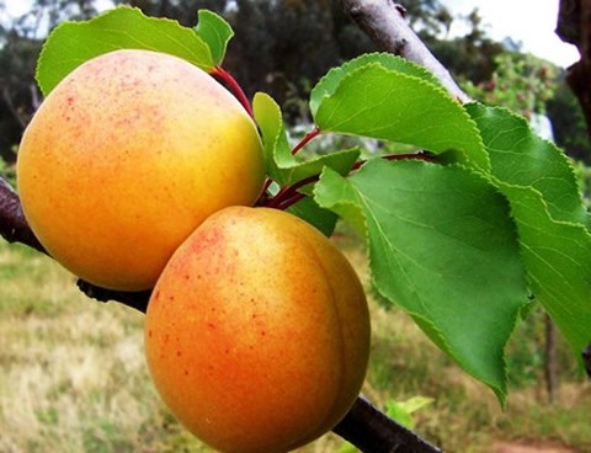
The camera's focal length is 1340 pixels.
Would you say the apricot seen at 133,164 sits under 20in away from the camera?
Yes.

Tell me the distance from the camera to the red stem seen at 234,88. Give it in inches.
12.0

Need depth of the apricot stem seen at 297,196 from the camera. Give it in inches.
11.4

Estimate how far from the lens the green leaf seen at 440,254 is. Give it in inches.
10.3

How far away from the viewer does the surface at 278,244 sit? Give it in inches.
10.5

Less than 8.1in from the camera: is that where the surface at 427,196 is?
No.

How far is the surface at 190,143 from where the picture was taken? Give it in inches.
10.6

